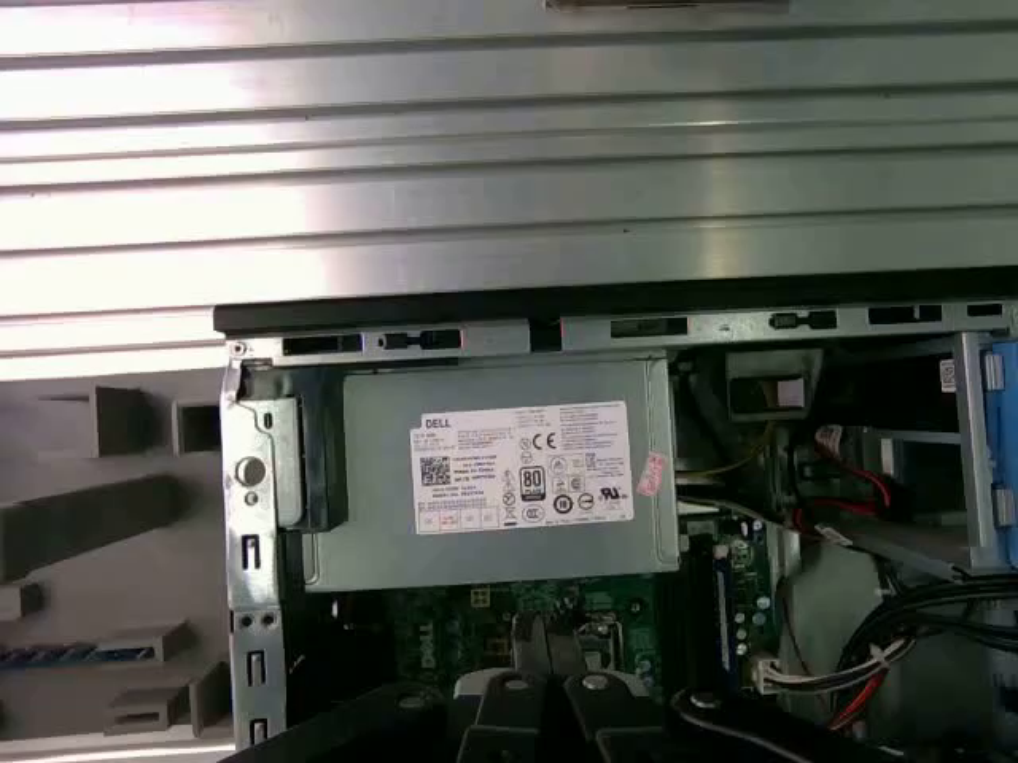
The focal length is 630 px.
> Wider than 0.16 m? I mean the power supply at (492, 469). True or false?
false
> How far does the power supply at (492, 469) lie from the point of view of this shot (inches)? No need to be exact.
about 9 in
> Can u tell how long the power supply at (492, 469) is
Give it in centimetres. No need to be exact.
about 12 cm
